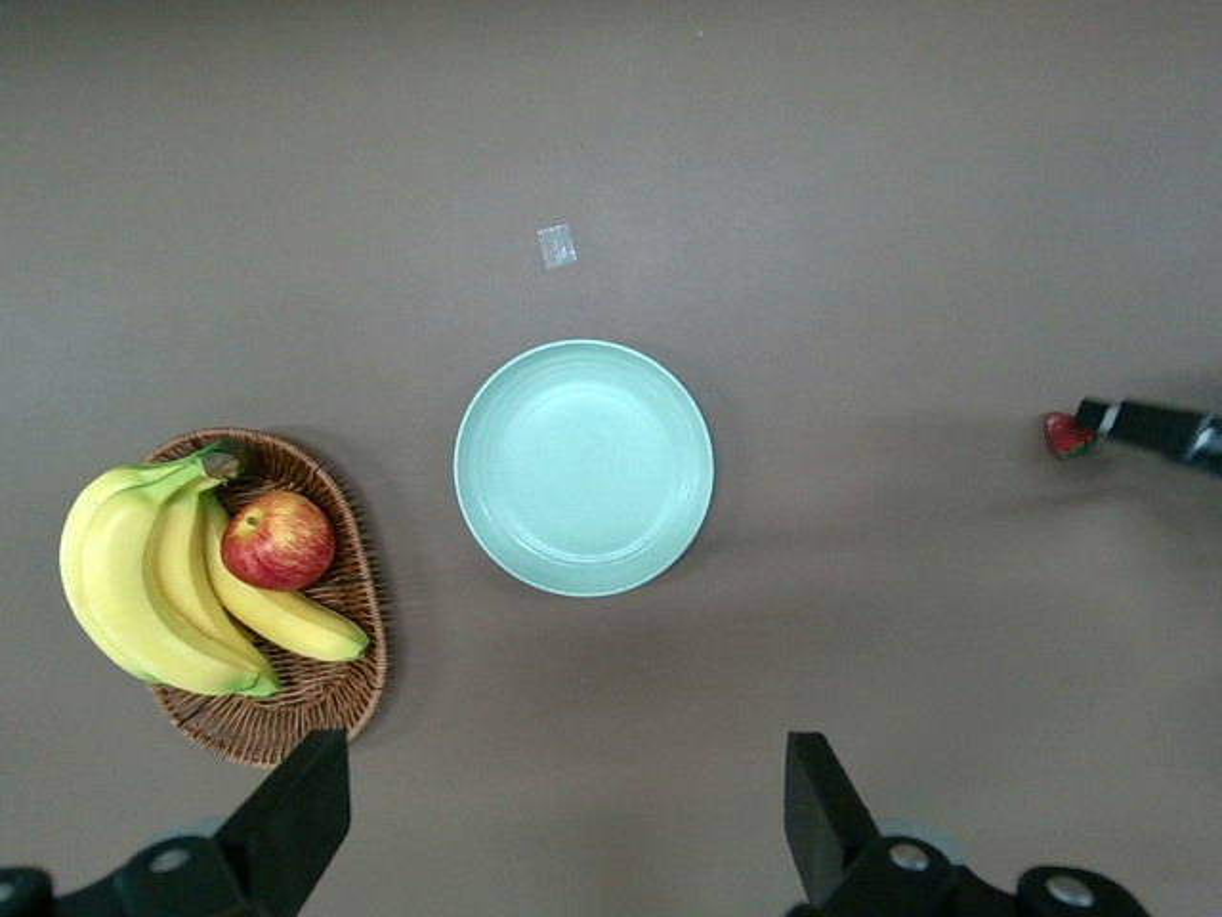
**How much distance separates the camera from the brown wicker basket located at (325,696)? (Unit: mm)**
The brown wicker basket located at (325,696) sits 617 mm from the camera.

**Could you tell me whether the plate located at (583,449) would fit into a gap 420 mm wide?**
Yes

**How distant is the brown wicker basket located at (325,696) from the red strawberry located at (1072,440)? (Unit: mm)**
The direct distance between the red strawberry located at (1072,440) and the brown wicker basket located at (325,696) works out to 620 mm.

